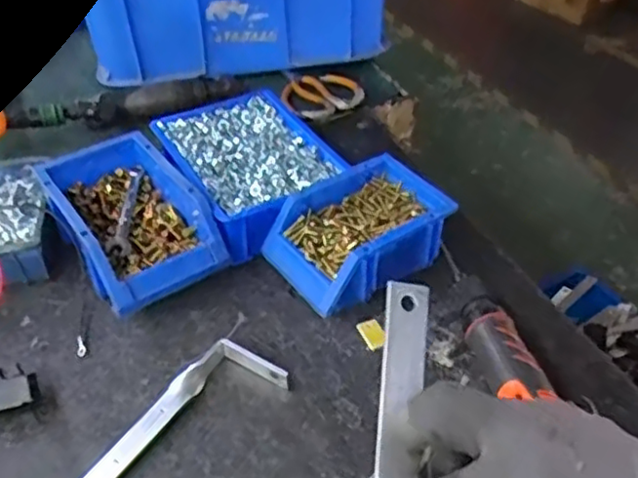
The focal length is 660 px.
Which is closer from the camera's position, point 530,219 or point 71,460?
point 71,460

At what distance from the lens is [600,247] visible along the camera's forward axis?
1.919 metres

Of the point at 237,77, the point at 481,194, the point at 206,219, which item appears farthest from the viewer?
the point at 481,194

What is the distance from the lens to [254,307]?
0.605 metres

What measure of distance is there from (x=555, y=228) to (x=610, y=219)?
0.511ft

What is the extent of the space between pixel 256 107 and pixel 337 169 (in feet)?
0.497

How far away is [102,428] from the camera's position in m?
0.507

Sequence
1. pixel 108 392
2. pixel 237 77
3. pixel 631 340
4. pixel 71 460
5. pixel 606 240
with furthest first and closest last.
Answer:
pixel 606 240, pixel 631 340, pixel 237 77, pixel 108 392, pixel 71 460

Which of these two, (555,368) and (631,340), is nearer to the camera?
(555,368)

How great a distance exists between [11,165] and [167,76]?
26.2 centimetres

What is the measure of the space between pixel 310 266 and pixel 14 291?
0.283 meters

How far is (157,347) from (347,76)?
0.464m

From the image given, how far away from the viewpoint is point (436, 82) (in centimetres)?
262.7

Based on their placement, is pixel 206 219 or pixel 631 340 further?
pixel 631 340

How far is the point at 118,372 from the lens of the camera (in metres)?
0.552

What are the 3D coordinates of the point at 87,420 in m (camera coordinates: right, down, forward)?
(-0.181, 0.142, 0.513)

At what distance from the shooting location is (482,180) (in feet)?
6.883

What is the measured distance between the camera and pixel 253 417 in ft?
1.681

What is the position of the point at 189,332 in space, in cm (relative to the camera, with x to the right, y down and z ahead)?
(-11.5, 8.3, 58.3)

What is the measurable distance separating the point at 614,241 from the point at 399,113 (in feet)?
4.197

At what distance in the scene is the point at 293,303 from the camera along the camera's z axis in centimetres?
60.3

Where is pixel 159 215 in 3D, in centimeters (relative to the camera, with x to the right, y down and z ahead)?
(-15.4, -2.3, 63.7)

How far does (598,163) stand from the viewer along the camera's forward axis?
2.081m
